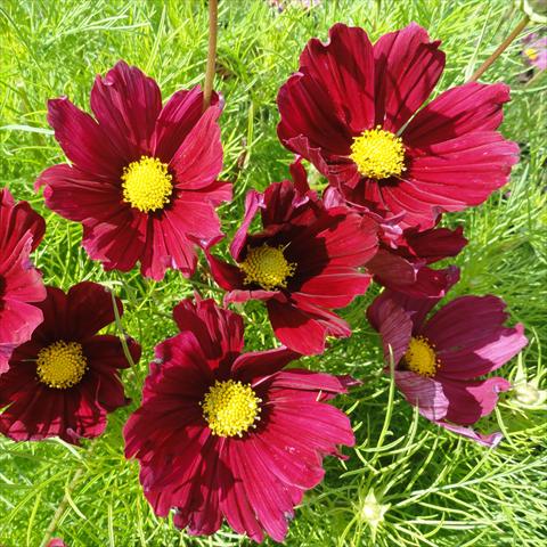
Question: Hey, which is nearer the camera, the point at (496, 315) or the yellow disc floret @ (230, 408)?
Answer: the yellow disc floret @ (230, 408)

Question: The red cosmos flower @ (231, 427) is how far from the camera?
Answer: approximately 26.0 cm

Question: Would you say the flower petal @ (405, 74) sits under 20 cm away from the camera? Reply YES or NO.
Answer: NO

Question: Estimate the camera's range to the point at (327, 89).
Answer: approximately 27.6 cm

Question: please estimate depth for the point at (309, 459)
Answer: approximately 25.2 cm

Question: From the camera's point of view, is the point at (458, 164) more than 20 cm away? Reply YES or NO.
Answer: YES

